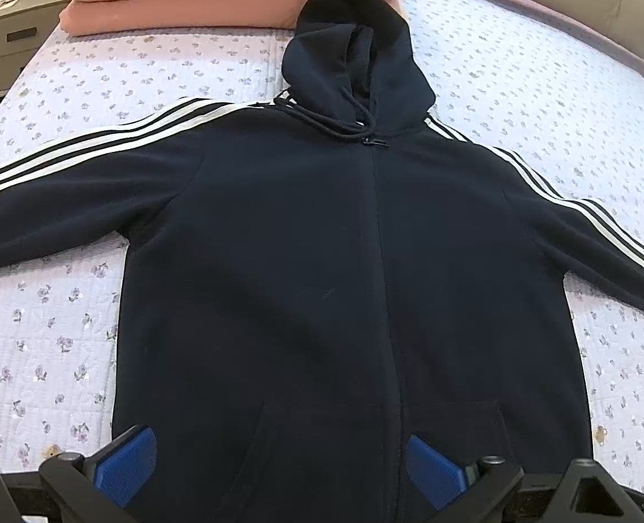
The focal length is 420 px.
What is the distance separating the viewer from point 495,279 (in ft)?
1.705

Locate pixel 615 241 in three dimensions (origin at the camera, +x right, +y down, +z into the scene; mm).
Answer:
(501, -55, 590)

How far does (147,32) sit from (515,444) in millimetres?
937

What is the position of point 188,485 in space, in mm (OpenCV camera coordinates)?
(-120, 202, 331)

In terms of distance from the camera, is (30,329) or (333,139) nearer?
(30,329)

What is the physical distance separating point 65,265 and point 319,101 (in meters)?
0.430

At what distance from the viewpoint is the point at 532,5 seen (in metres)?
1.120

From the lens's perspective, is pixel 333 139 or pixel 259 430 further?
pixel 333 139

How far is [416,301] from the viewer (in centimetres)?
48.2

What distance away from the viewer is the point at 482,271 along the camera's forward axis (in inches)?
20.57

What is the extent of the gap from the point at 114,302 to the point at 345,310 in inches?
10.12

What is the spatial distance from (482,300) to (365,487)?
10.58 inches

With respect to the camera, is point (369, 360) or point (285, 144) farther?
point (285, 144)

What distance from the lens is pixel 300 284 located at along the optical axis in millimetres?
464

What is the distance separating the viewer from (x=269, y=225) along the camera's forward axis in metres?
0.497

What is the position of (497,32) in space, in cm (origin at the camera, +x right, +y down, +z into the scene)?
(49.6, -65.6, 98.4)

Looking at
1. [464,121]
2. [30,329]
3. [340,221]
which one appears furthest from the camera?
[464,121]

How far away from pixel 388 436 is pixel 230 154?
1.330 feet

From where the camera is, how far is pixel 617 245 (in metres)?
0.584

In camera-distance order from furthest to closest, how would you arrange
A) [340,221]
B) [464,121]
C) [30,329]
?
[464,121] → [340,221] → [30,329]

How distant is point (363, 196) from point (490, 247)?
0.610 feet

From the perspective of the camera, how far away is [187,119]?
22.25 inches

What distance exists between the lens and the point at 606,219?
0.608 metres
